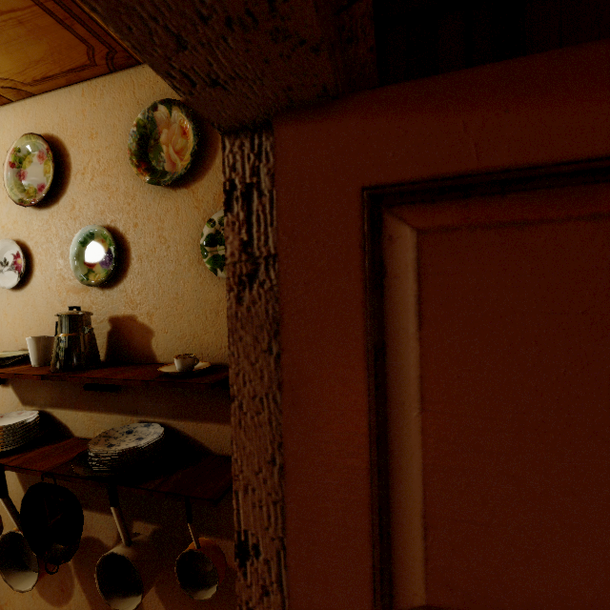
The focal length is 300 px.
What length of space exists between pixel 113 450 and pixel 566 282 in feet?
4.77

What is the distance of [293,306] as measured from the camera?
50 cm

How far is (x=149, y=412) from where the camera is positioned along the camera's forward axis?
1.43 m

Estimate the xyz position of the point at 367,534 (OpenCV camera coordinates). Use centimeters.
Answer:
(10, 35, 47)

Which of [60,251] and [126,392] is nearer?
[126,392]

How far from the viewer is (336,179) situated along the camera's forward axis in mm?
473

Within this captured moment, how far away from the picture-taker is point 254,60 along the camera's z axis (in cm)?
39

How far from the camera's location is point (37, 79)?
1.48 metres

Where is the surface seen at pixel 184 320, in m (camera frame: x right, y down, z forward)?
(-0.54, 0.07, 1.37)

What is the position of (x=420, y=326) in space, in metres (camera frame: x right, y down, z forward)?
(0.17, 0.03, 0.44)

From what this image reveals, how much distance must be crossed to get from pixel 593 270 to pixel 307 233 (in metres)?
0.38

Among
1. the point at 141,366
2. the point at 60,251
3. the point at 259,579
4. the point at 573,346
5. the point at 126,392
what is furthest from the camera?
the point at 60,251

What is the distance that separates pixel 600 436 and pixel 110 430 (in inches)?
64.1

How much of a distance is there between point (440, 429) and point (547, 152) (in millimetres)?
397

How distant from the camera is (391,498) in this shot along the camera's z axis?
0.48m

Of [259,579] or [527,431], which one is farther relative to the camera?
[259,579]

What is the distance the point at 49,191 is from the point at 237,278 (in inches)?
62.1

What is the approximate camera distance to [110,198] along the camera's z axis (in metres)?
1.47

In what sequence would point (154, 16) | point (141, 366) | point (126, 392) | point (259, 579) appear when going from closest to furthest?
point (154, 16) → point (259, 579) → point (141, 366) → point (126, 392)

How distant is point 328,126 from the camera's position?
0.47 metres

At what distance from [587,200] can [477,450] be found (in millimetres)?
362

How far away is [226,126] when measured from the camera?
0.53 meters

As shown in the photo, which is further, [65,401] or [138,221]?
[65,401]
